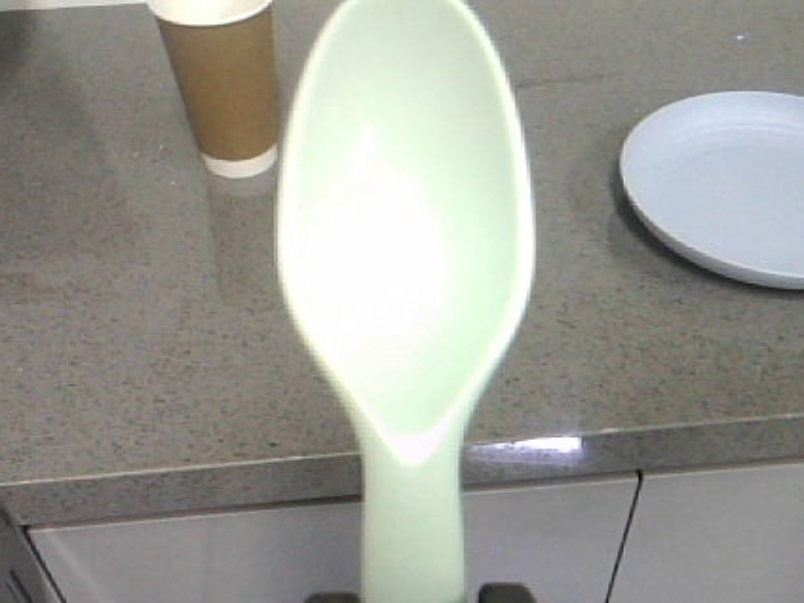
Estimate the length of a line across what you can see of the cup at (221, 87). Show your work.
Actual span ≈ 6.9 cm
Edges: (181, 90), (276, 83)
Span in the image = √((276 − 181)² + (90 − 83)²) = 95 px
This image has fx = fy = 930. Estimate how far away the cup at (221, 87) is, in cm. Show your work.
Distance from the camera = focal length × actual span ÷ span in the image = 930 × 6.9 ÷ 95 = 67.5 cm
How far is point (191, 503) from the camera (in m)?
0.569
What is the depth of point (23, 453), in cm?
55.3
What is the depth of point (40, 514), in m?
0.561
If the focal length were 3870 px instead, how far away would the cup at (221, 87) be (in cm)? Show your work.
Distance from the camera = focal length × actual span ÷ span in the image = 3870 × 6.9 ÷ 95 = 281.1 cm
